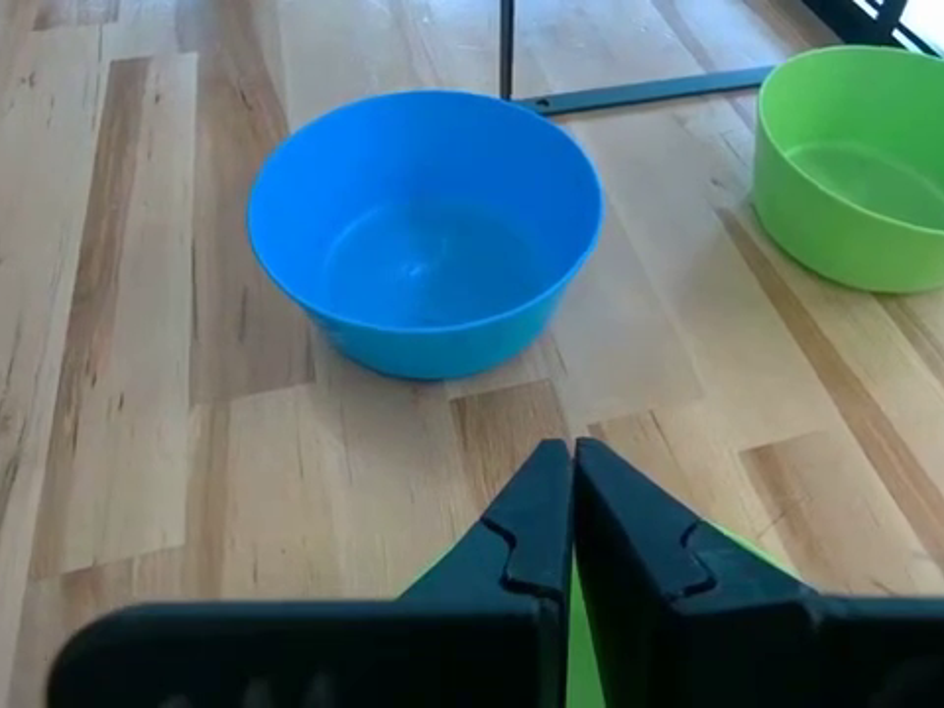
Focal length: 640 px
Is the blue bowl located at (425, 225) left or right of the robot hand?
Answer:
left
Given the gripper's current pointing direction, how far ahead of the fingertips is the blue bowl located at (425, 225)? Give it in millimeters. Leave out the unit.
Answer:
177
